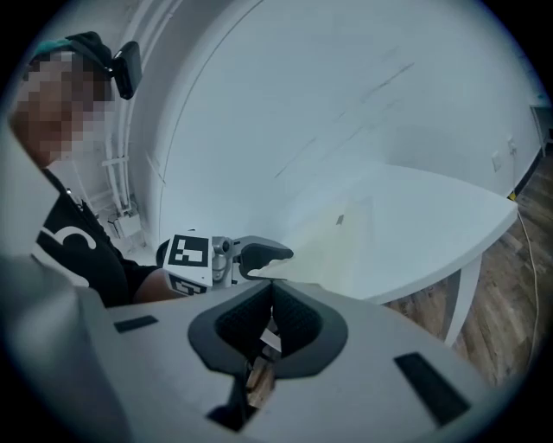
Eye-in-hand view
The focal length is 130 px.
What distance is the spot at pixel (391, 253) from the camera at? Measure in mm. Estimated at 164mm.
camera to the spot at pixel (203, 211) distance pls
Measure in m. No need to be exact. Maybe 1.23m.
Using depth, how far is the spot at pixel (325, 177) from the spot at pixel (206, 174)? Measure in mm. I'd say 934mm.
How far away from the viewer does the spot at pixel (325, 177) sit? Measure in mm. 639mm or so.
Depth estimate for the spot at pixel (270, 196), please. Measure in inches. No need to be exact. I'd say 33in.
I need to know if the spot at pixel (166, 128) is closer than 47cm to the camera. No
